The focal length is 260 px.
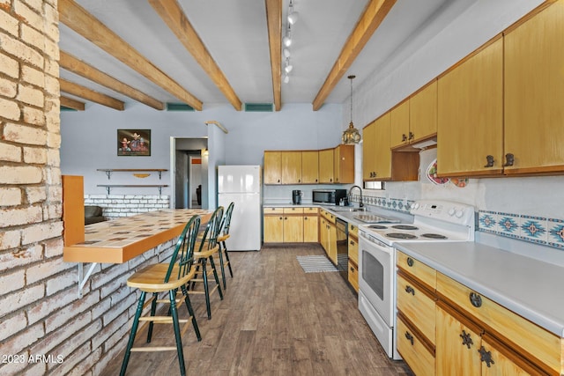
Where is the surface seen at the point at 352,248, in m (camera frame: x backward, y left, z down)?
(-2.94, -0.80, 0.69)

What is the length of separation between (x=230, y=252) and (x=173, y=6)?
380 cm

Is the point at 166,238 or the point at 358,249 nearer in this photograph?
the point at 166,238

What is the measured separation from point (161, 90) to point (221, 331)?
4.50 metres

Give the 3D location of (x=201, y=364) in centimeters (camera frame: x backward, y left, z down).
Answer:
(-185, 58, 127)

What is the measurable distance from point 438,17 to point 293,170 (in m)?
3.50

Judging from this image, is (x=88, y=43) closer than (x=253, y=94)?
Yes

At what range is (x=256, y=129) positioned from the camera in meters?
5.76

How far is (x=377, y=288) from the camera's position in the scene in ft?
6.93

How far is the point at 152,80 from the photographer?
3.90 metres

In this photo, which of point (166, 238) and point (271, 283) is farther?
point (271, 283)

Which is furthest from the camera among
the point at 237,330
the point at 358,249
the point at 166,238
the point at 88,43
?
the point at 88,43

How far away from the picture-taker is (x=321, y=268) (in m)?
3.92

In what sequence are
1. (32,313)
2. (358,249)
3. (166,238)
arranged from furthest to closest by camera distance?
(358,249) > (166,238) > (32,313)

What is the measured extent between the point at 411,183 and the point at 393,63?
1646mm

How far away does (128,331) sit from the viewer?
6.87ft

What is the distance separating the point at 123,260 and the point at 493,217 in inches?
92.5

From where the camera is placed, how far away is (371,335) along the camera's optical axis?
2184 millimetres

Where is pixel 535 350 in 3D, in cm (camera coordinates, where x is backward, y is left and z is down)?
(-85, -84, 53)

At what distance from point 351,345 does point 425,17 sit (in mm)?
3048

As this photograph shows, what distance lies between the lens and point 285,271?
148 inches

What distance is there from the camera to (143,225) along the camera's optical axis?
6.96 feet

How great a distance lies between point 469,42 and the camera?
210 cm
